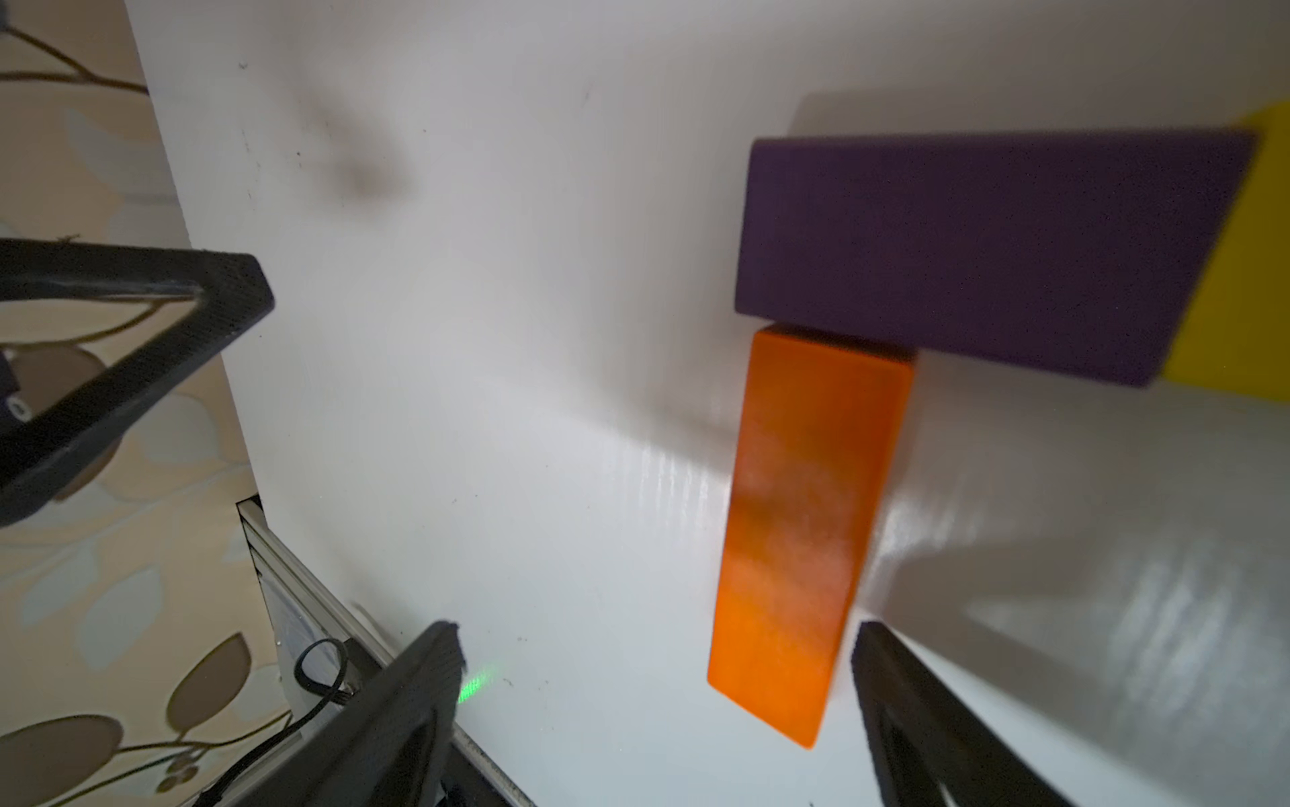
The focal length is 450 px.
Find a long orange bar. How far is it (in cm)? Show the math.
Pixel: (826, 393)
Endpoints: (728, 523), (864, 552)
Size in the image = √((864 − 728)² + (552 − 523)²) = 139 px
Real size ≈ 2.6 cm
Depth = focal length × real size ÷ size in the image = 450 × 2.6 ÷ 139 = 8.4 cm
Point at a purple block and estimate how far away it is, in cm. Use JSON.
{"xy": [1005, 247], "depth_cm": 6.1}
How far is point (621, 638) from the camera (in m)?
0.149
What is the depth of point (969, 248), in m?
0.063
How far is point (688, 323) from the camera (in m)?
0.108
